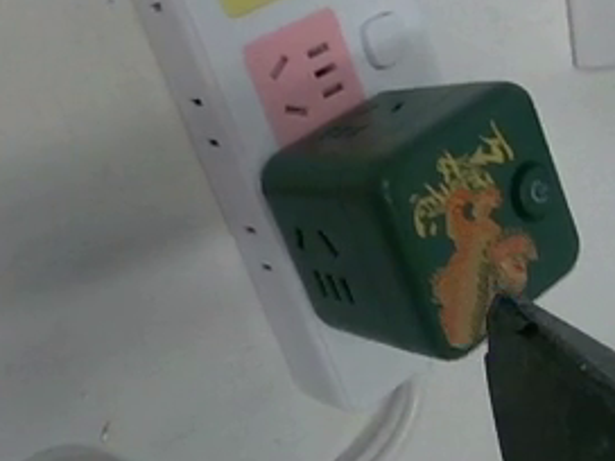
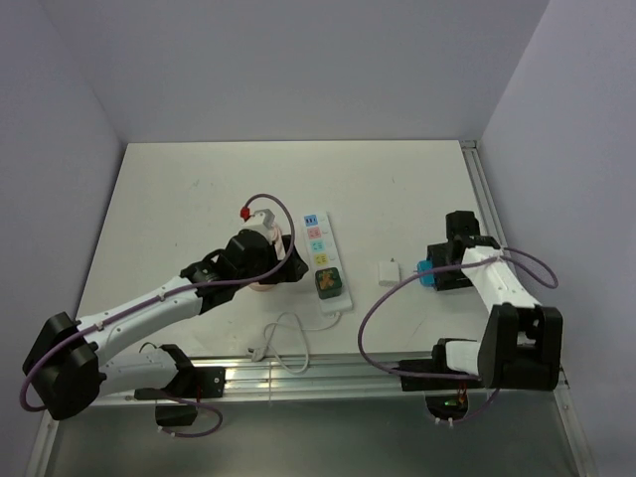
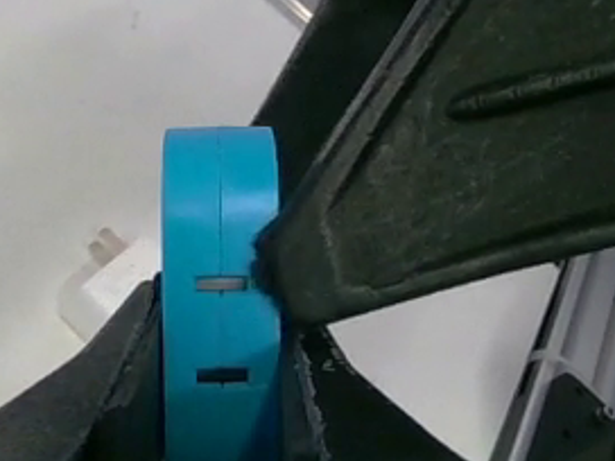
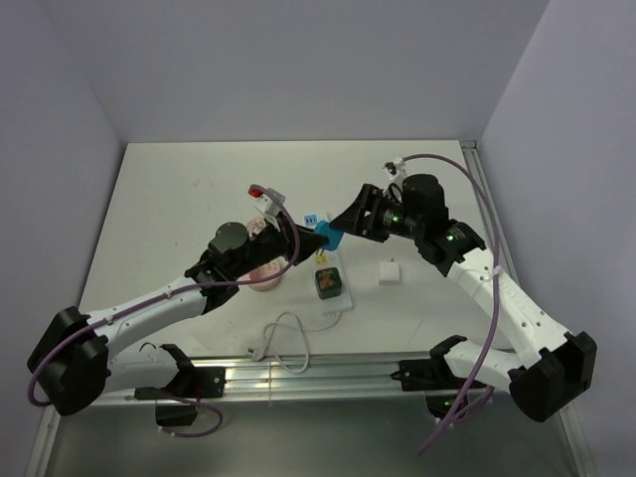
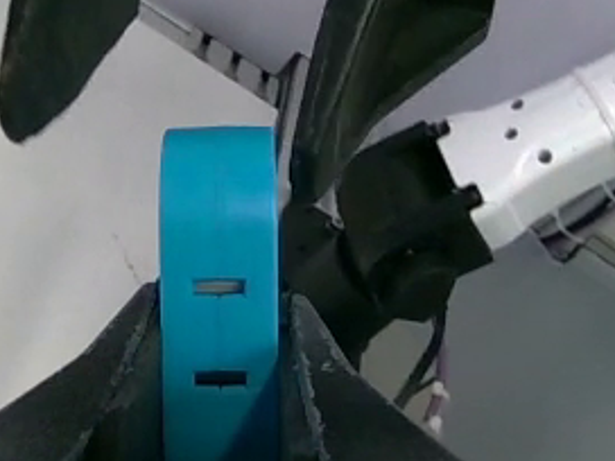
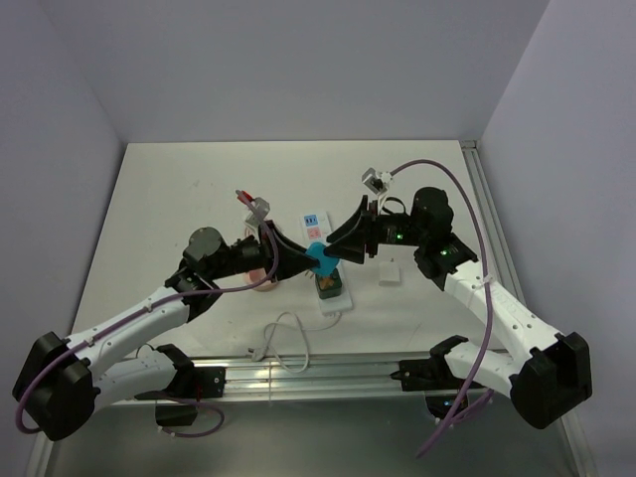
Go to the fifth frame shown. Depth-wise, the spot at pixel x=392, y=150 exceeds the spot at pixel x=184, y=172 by 36.1 centimetres.
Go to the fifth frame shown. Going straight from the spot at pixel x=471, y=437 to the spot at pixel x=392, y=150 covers 24.0 centimetres.
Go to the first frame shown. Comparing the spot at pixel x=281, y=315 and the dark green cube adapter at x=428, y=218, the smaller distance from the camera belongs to the dark green cube adapter at x=428, y=218.
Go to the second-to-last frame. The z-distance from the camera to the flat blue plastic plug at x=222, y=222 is 12.0 centimetres.
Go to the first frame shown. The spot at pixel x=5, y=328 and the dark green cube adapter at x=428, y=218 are 12.2 centimetres apart.
